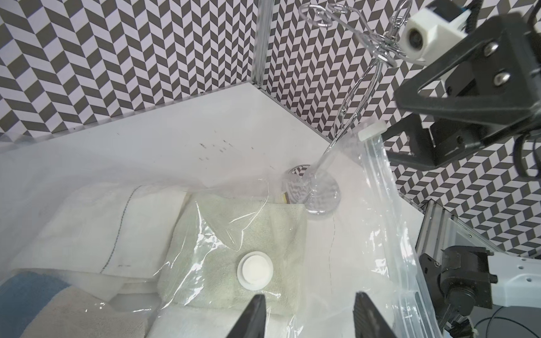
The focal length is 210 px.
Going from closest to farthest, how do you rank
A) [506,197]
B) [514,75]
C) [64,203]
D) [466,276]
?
[514,75] → [466,276] → [64,203] → [506,197]

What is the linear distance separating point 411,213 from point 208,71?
686 millimetres

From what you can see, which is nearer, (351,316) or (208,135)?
(351,316)

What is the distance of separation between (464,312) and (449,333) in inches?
4.27

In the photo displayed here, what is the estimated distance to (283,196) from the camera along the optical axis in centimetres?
47.2

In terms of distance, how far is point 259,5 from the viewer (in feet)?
2.101

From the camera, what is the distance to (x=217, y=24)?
1.917 feet

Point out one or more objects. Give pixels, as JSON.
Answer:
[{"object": "cap", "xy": [255, 271]}, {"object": "folded pale-green towel", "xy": [228, 237]}, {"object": "white zip clip", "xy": [372, 130]}]

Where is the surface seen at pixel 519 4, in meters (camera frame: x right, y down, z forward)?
(0.438, -0.275, 0.326)

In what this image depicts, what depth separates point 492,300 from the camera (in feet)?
0.855

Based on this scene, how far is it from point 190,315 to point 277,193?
0.258 meters

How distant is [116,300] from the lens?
301 mm

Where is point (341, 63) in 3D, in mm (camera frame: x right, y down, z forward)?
(205, -279, 581)

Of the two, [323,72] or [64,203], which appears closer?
[64,203]

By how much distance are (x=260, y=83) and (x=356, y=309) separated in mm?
799

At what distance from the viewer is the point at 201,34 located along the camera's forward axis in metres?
0.571

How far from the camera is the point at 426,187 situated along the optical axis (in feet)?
1.830

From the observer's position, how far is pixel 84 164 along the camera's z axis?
1.455ft
